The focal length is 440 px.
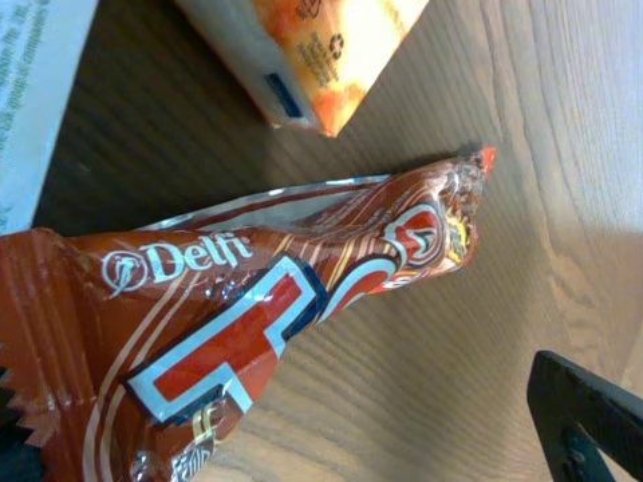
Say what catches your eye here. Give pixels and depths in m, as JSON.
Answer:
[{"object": "red-brown Delfi snack wrapper", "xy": [223, 334], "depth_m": 0.072}]

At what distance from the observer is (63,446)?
0.06 m

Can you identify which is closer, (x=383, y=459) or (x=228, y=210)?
(x=228, y=210)

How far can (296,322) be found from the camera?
8.4 cm

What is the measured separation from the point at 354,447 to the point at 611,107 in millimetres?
299

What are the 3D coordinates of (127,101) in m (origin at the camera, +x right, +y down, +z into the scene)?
(-0.039, -0.028, 0.085)

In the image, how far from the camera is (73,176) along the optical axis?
0.08m

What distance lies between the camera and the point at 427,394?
0.20 m

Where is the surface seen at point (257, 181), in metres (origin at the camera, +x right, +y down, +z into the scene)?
(-0.016, -0.015, 0.111)

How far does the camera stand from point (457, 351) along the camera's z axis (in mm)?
217

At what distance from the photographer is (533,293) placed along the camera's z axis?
284 millimetres

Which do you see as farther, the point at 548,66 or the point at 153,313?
the point at 548,66

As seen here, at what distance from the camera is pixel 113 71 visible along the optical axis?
0.08 meters

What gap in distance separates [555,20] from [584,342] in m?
0.32

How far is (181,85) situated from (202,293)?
0.05 metres

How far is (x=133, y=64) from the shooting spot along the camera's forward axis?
0.09m

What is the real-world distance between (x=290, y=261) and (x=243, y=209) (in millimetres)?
29

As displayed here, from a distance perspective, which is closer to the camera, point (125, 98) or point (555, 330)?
point (125, 98)
